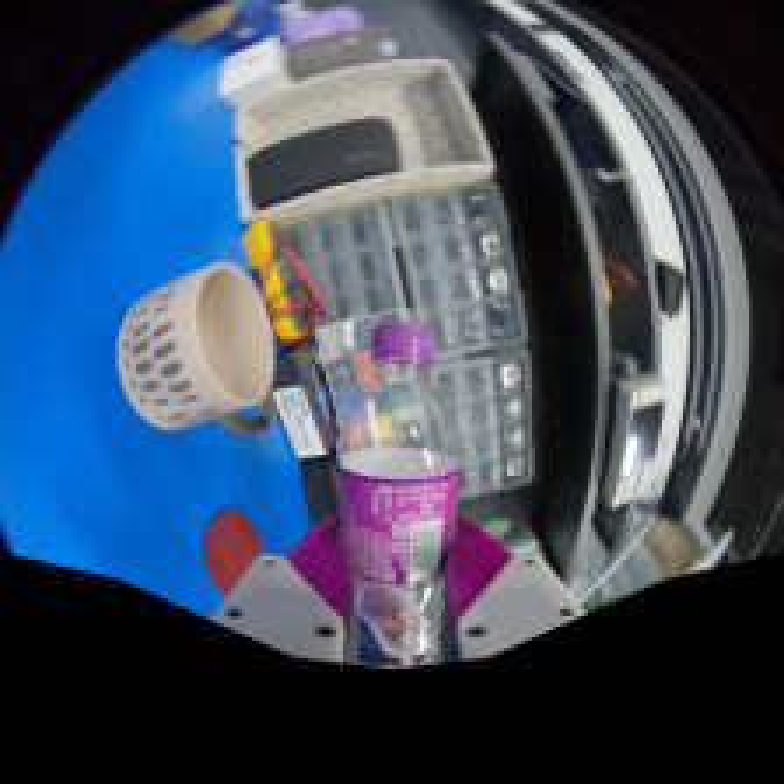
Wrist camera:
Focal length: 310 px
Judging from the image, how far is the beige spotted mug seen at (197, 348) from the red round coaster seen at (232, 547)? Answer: 18.9 cm
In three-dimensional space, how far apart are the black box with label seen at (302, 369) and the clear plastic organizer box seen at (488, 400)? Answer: 30.8 cm
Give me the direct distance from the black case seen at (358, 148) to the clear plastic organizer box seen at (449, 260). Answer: 22.0 cm
